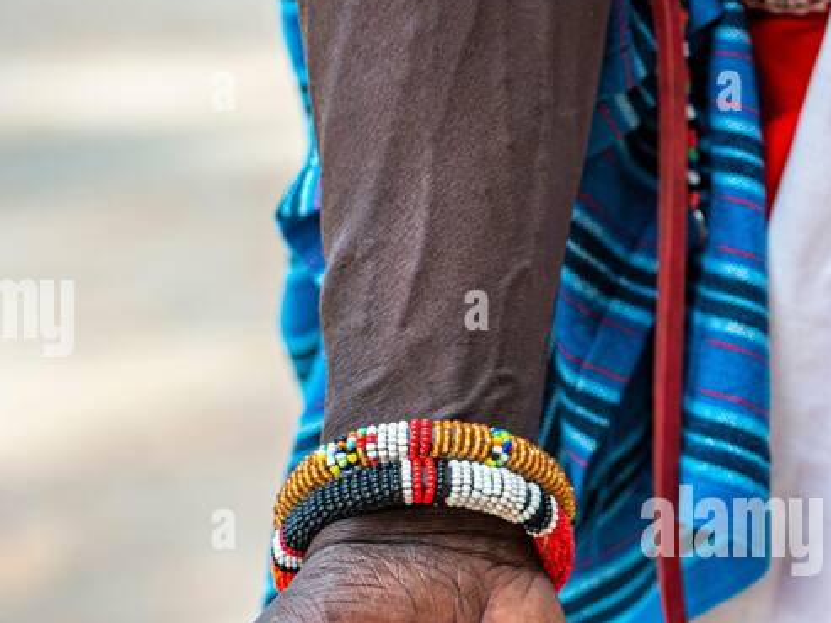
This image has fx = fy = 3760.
Query: Camera distance of the beaded bracelet at x=427, y=490? (in inches) Round it. Tell me briefly.
Result: The beaded bracelet at x=427, y=490 has a depth from the camera of 42 inches.
Query: Give an estimate of the overall length of the beaded bracelet at x=427, y=490. (in inches) Round it. Tell me briefly.
Result: At full length, the beaded bracelet at x=427, y=490 measures close to 3 inches.
